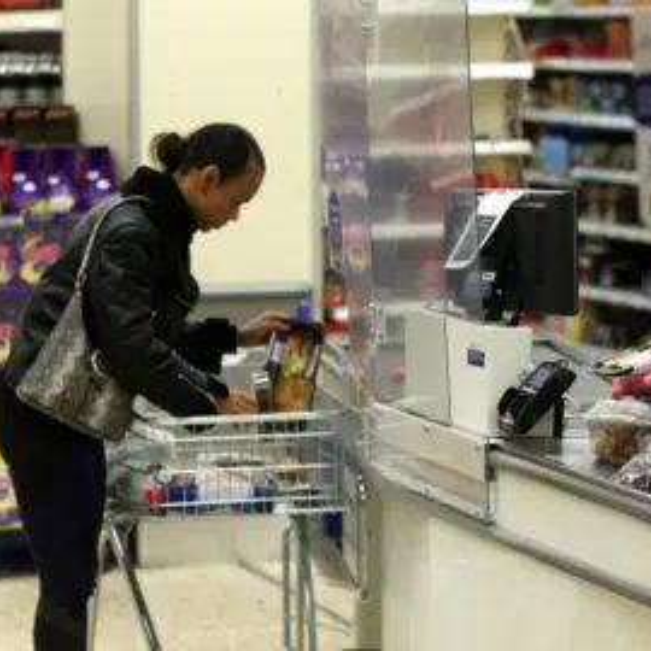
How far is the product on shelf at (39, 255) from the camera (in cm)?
738.7
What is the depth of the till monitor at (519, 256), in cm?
444.9
